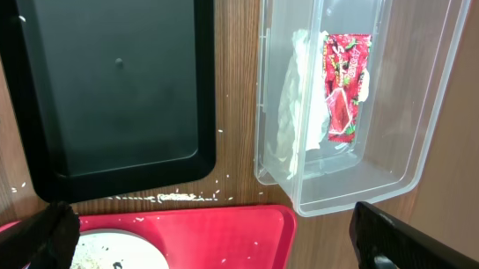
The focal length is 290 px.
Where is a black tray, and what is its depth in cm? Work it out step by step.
Pixel: (105, 39)
Endpoints: (6, 79), (214, 77)
Apparent size = sqrt((214 - 6)^2 + (79 - 77)^2) = 208 px
Real size: about 20.6 cm
Depth = focal length * real size / apparent size = 290 * 20.6 / 208 = 28.7 cm
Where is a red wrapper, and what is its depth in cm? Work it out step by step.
Pixel: (346, 46)
Endpoints: (346, 34), (346, 141)
Apparent size = 141 - 34 = 107 px
Real size: about 12.9 cm
Depth = focal length * real size / apparent size = 290 * 12.9 / 107 = 35.0 cm
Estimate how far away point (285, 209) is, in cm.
43.3
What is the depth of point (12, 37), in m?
0.257
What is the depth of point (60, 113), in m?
0.294
